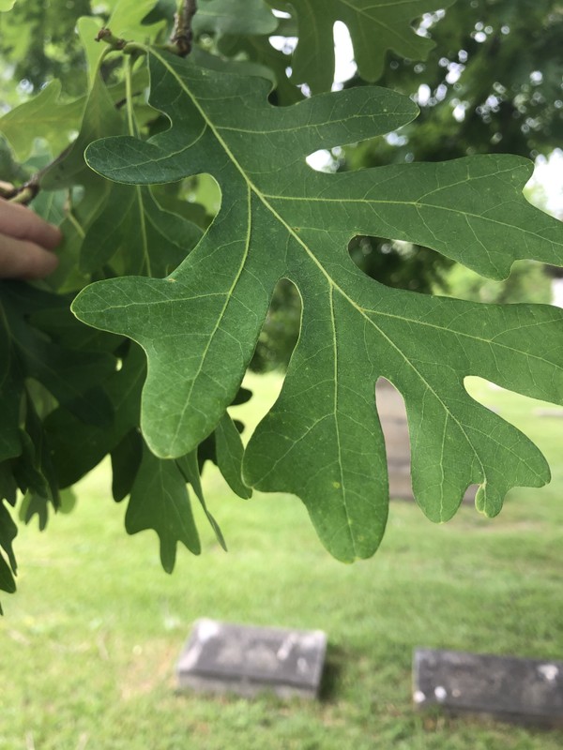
Operator: Can you tell how far the green oak leaf at pixel (x=162, y=507) is from the camera?
Robot: 626 mm.
